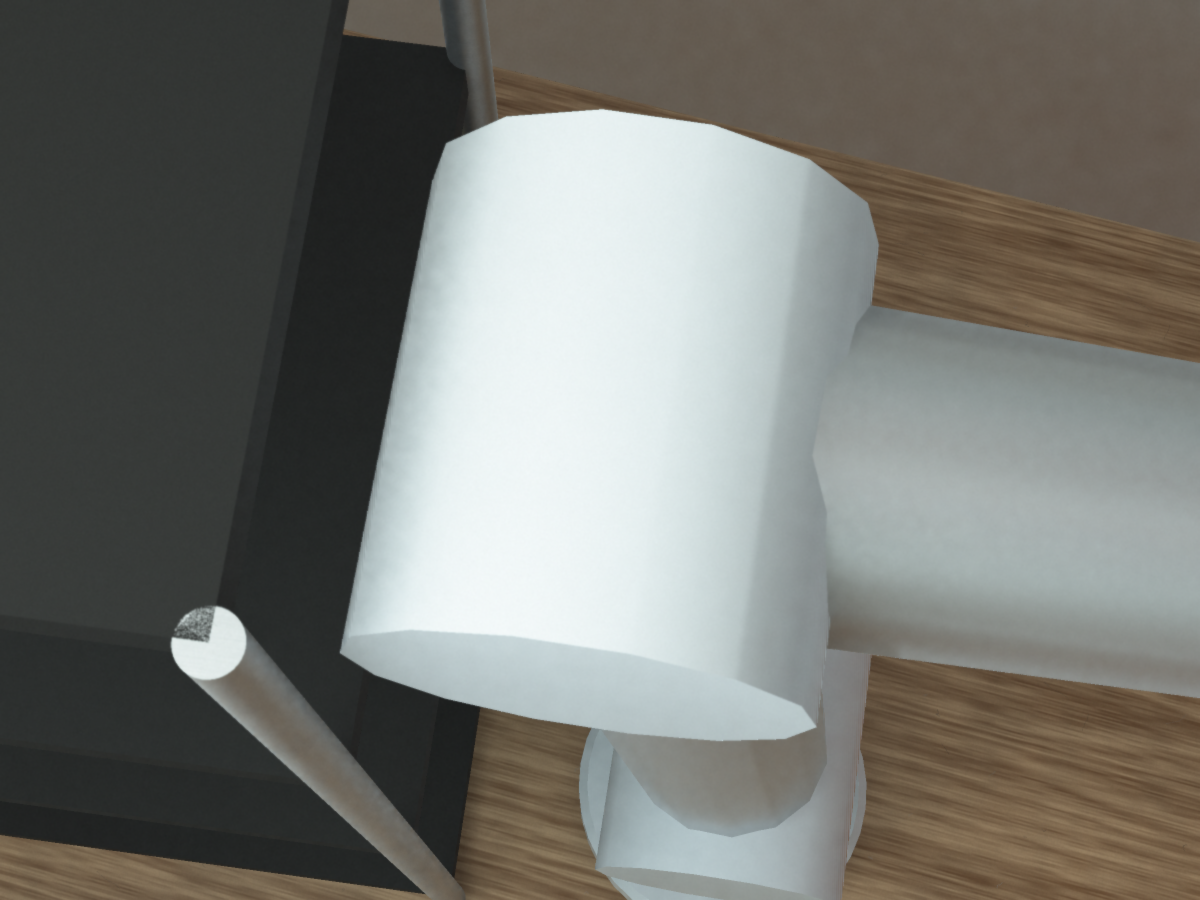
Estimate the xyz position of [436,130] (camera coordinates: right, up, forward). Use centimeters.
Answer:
(-4.9, 9.7, 62.7)

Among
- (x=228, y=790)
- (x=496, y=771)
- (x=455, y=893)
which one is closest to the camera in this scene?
(x=228, y=790)

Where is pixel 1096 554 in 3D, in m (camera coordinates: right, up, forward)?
(0.106, -0.022, 0.442)

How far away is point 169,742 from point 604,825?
31.8 centimetres

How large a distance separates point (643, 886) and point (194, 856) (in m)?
0.21

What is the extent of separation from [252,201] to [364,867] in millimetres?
622

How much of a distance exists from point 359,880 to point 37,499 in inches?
24.26

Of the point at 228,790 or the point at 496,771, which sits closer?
the point at 228,790

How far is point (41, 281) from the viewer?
39.4cm

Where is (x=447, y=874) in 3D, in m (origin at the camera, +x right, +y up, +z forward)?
(-0.064, -0.178, 0.868)

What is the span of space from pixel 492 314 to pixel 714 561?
68mm

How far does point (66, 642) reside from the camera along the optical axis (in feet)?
1.91

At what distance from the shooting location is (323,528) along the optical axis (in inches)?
23.32

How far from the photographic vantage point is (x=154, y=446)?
385 mm

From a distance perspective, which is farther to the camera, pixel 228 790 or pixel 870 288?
pixel 228 790

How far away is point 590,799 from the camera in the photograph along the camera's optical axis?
37.79 inches

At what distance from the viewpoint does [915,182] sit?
1084 millimetres

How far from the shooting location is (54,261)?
0.40 m

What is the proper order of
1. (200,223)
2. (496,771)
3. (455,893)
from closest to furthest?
(200,223), (455,893), (496,771)

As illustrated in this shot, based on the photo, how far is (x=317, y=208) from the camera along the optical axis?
0.62 m

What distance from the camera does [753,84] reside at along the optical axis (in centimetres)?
157.7

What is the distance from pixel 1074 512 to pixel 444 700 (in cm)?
58.9
